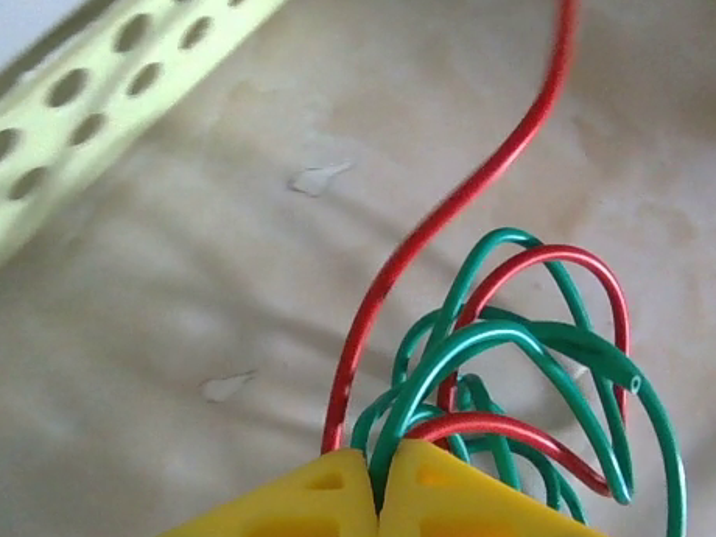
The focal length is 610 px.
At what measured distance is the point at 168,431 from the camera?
12.7 cm

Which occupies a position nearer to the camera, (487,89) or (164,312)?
(164,312)

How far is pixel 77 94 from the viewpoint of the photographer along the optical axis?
10.3 centimetres

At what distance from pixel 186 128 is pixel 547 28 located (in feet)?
0.34

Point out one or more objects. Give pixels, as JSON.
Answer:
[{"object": "tangled green wires", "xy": [508, 335]}]

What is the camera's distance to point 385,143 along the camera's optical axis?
15.2cm

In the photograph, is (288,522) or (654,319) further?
(654,319)

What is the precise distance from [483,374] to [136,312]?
0.08 metres

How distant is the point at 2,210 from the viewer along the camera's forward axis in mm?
110

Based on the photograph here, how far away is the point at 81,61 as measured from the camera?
9.7cm

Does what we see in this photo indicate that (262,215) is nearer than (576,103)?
Yes

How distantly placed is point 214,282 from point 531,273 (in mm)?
76

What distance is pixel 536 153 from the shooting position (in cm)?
15.9

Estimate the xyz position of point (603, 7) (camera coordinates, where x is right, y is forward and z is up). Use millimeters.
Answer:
(72, 176, 77)

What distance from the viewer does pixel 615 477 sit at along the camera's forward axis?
12.3 cm

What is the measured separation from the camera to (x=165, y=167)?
14.1 centimetres

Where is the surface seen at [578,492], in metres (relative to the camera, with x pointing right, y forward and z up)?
(0.050, 0.137, -0.051)

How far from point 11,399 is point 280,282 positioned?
0.193ft
